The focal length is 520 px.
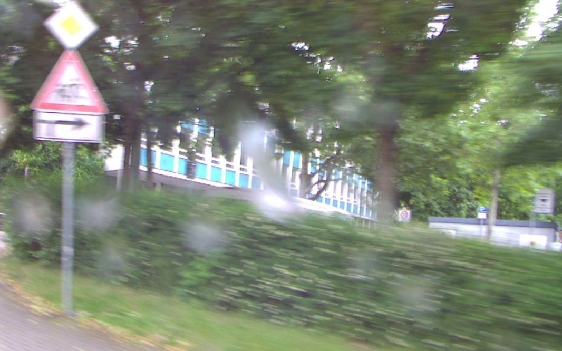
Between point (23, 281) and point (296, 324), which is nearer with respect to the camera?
point (296, 324)

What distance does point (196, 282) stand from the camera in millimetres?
7036

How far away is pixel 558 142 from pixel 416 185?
18.6m

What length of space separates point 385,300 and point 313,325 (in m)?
0.94

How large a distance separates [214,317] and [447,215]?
111ft

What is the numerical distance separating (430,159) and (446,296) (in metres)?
17.4

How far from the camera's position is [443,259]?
5.56 meters

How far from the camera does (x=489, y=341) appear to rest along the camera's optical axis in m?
5.34

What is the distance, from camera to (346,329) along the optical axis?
19.8 ft

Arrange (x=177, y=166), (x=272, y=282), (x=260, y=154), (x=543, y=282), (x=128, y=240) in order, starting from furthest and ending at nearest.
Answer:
(x=177, y=166)
(x=260, y=154)
(x=128, y=240)
(x=272, y=282)
(x=543, y=282)

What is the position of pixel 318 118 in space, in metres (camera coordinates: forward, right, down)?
(7.66, 0.51, -0.77)

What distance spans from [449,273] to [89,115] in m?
4.53

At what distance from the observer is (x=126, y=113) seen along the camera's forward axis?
9.72m

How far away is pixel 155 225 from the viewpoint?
24.5 feet

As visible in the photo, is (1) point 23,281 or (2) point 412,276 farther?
(1) point 23,281

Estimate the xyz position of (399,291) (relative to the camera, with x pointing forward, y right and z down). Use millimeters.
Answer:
(5829, 1304, 1250)

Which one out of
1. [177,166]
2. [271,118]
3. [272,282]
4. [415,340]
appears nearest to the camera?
[415,340]

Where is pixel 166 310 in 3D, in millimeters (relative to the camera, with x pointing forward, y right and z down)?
(6447, -1473, 1661)

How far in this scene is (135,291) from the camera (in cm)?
771

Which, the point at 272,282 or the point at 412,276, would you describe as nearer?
the point at 412,276

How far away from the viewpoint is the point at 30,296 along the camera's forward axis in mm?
7017

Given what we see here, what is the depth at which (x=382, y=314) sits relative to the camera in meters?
5.84

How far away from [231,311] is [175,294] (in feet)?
2.70
